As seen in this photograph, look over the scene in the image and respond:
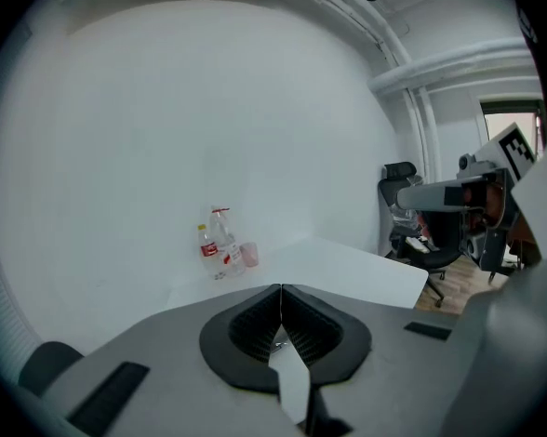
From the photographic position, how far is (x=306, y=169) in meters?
0.738

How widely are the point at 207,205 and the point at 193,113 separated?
1.312ft

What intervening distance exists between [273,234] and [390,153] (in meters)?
1.658

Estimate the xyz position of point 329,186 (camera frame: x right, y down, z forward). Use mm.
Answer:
(354, -203, 834)

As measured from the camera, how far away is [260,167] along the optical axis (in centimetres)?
62.4

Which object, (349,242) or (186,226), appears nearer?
(186,226)

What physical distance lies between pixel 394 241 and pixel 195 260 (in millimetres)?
1472

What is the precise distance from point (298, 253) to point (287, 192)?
311 mm

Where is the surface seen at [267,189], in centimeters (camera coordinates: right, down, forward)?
(-2.9, -13.9, 65.6)

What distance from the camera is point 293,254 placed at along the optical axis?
0.663m

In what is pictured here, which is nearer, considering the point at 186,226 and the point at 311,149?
the point at 186,226

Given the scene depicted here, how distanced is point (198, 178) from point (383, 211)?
1621mm

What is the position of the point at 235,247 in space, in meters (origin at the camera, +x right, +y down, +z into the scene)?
(-0.154, 0.119, 0.557)

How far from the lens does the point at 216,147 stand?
52.9 cm

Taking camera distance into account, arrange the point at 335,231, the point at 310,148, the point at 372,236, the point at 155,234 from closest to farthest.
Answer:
the point at 155,234 < the point at 310,148 < the point at 335,231 < the point at 372,236

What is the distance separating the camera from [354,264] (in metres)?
0.466

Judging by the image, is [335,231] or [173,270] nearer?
[173,270]

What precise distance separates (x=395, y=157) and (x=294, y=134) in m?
1.580

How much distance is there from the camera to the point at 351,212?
0.969 metres

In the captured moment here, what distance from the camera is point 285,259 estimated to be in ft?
2.062

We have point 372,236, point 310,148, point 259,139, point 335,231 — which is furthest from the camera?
point 372,236

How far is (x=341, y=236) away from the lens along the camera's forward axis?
0.955 metres

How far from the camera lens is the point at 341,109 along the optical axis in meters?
0.815
